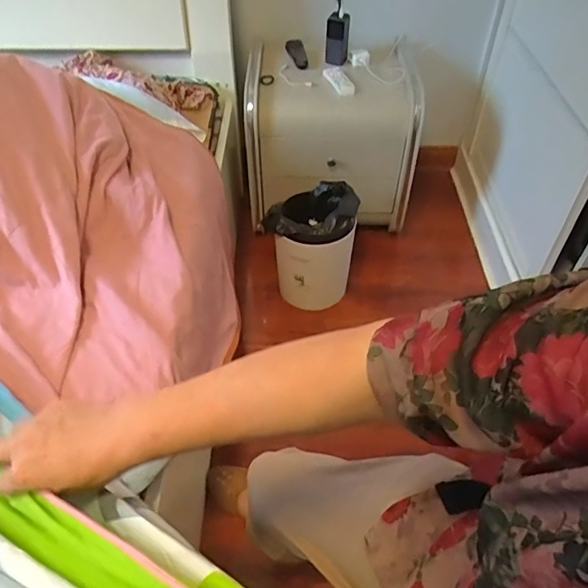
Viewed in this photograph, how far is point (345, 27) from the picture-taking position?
1594mm

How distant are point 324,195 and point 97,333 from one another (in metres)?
0.767

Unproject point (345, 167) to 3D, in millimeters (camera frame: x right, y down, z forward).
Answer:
(150, -371, 1491)

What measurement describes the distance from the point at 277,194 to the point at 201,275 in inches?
24.19

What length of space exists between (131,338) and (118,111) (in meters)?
0.644

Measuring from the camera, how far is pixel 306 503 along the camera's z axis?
2.005 feet

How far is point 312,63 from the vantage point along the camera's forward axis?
5.105ft

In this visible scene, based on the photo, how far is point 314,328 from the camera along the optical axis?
4.725ft

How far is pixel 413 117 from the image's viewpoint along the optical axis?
148.4cm

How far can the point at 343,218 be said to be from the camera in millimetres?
1344

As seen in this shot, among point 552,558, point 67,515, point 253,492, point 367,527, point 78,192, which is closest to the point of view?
point 552,558

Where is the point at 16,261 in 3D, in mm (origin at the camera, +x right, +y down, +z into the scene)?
(-484, -57, 884)

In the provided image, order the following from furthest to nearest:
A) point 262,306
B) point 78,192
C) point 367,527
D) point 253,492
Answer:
point 262,306, point 78,192, point 253,492, point 367,527

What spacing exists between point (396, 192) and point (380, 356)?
1340 mm

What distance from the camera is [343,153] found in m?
1.494

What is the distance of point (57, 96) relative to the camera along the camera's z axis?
1036 mm

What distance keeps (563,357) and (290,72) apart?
1476mm

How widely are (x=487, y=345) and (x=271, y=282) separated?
1165 millimetres

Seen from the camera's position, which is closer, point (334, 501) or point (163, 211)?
point (334, 501)

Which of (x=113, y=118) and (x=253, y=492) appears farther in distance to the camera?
(x=113, y=118)

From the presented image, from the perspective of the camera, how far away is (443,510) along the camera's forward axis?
1.628 ft

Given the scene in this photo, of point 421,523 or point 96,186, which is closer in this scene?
point 421,523

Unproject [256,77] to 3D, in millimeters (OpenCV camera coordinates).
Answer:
(-107, -621, 1455)
